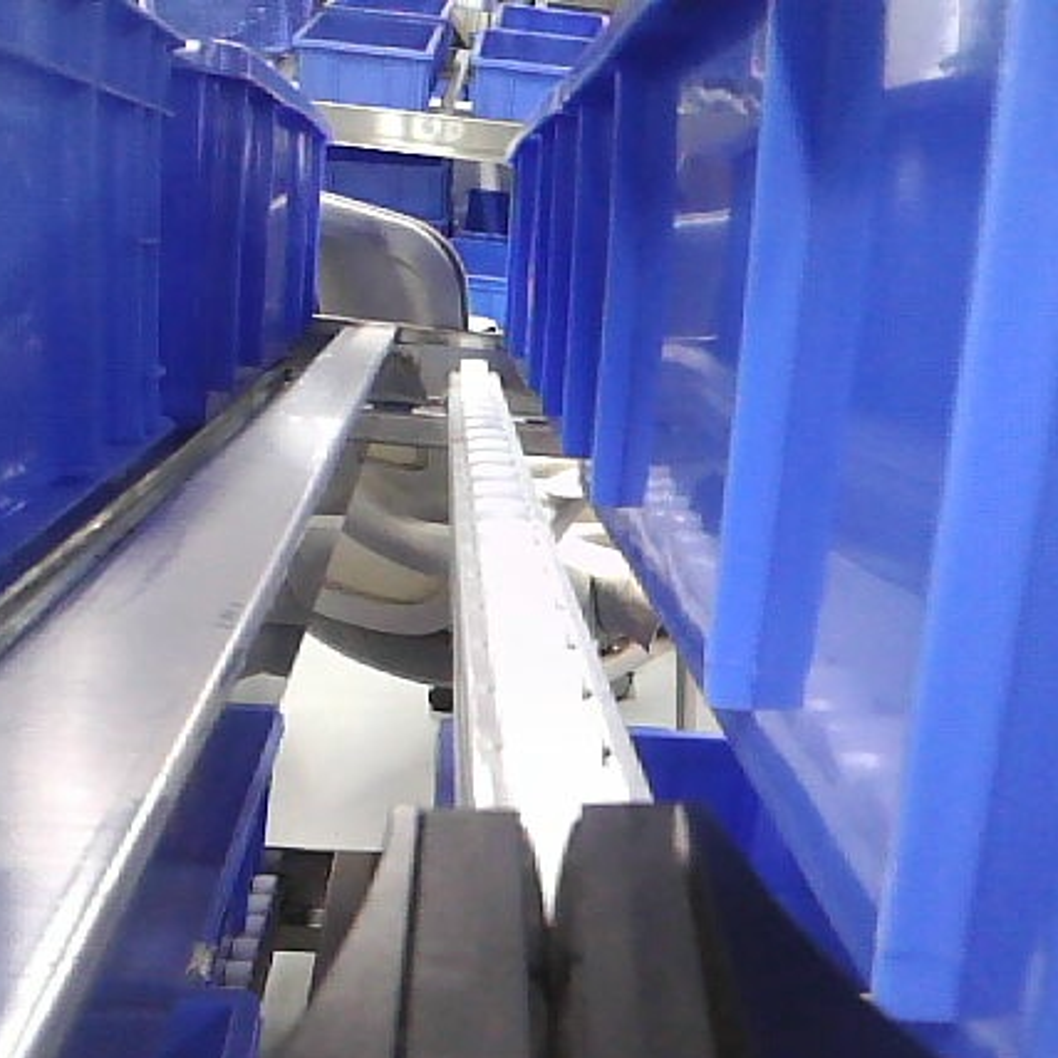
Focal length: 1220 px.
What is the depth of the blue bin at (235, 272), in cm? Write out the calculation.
Real size: about 17.9 cm
Endpoints: (226, 395), (253, 52)
Size in pixels = sqrt((253 - 226)^2 + (395 - 52)^2) = 344 px
Depth = focal length * real size / size in pixels = 1220 * 17.9 / 344 = 63.5 cm
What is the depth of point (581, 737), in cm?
30.1
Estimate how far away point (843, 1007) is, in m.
0.080
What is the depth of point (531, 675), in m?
0.336
